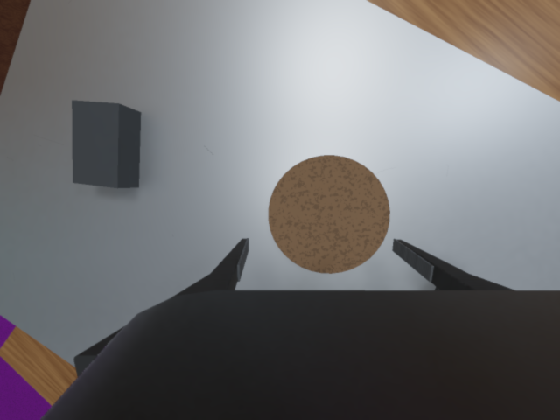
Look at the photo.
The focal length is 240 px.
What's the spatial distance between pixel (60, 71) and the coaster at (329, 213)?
Roughly 27.9 centimeters.
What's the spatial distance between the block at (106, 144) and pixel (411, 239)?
Roughly 26.2 centimeters.
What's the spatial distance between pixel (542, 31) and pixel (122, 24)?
Roughly 32.7 centimeters.
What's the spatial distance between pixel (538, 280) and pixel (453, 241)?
Roughly 6.8 centimeters.
